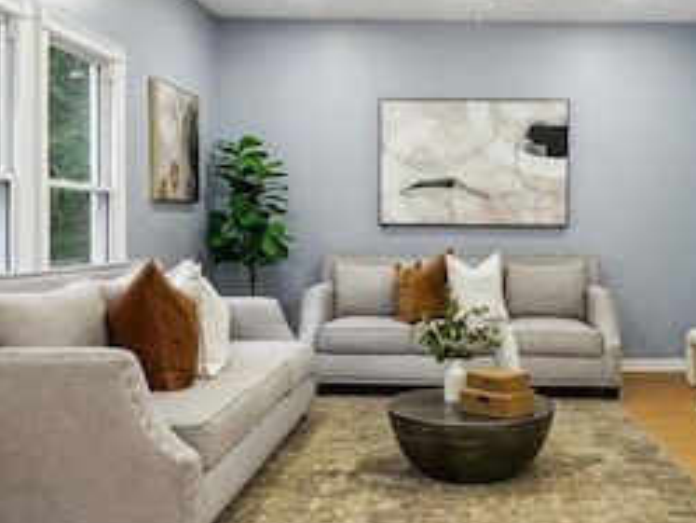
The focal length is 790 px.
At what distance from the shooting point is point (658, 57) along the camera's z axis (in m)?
5.91

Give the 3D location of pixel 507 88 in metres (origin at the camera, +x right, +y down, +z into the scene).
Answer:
(1.27, -1.36, 6.05)

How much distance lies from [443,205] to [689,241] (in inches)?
76.6

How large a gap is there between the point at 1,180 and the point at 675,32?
15.9ft

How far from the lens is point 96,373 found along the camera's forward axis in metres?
2.58

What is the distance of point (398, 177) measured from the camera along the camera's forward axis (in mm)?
6171

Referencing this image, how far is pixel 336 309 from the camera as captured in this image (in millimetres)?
5783

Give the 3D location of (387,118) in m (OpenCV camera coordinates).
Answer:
(0.33, -1.12, 6.16)

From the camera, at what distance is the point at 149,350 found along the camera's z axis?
328 centimetres

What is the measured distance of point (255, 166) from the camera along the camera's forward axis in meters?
5.99

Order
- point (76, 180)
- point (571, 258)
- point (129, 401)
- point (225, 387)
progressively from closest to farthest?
1. point (129, 401)
2. point (225, 387)
3. point (76, 180)
4. point (571, 258)

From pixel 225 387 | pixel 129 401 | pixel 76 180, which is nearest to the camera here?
pixel 129 401

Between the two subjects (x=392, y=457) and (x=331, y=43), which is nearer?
(x=392, y=457)

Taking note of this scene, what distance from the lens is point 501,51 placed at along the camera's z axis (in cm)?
606

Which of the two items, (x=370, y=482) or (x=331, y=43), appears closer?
(x=370, y=482)

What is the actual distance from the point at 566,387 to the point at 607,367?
306 mm

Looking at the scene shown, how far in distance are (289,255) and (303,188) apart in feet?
1.78

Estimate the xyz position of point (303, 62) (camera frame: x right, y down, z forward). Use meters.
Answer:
(-0.32, -1.56, 6.25)

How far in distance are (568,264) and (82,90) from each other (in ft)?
11.1

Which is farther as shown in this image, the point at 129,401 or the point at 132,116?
the point at 132,116

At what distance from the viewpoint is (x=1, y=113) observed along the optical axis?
12.6 ft

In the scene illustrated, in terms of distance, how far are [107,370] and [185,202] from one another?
329cm

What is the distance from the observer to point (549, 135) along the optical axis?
6.01 meters
